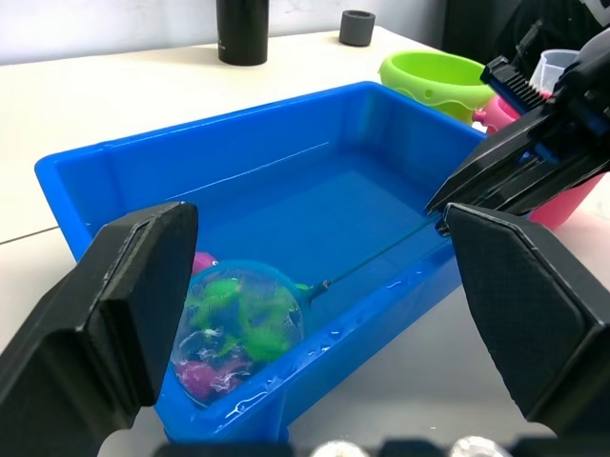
From the surface at 96,430 to the surface at 399,43 it is 87.2 cm.
The surface at 136,152 sits 24.3 cm from the camera.
Looking through the camera, the surface at 366,207 is about 31.2 cm away.
From where the picture was taken, the surface at 399,43 is about 78.5 cm away.
